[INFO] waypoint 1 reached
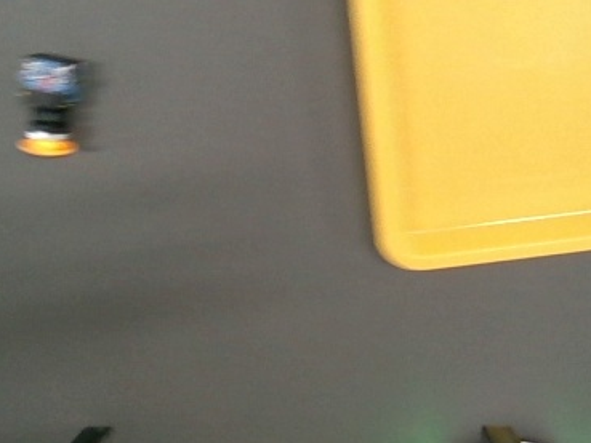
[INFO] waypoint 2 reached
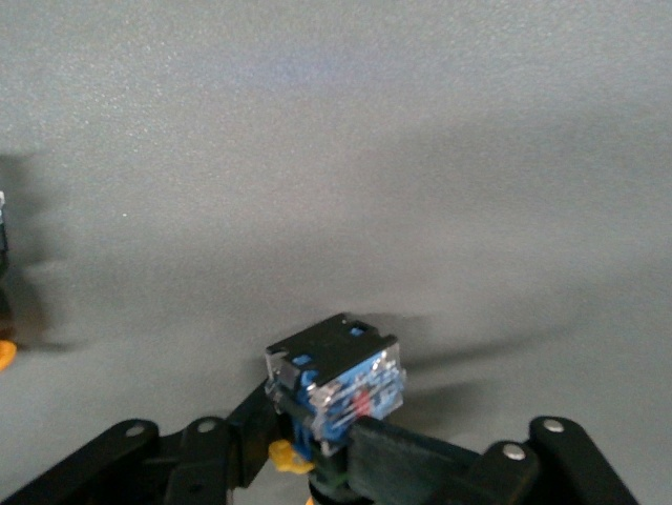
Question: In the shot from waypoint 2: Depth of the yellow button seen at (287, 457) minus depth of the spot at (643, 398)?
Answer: -2.8 centimeters

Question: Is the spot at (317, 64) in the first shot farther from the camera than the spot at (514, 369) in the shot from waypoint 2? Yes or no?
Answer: Yes

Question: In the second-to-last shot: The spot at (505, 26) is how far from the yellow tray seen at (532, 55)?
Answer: 3.4 centimeters

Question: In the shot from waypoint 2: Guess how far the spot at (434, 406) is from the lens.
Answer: 16.2 centimeters

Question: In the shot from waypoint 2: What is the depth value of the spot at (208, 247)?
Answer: 14.6 centimeters

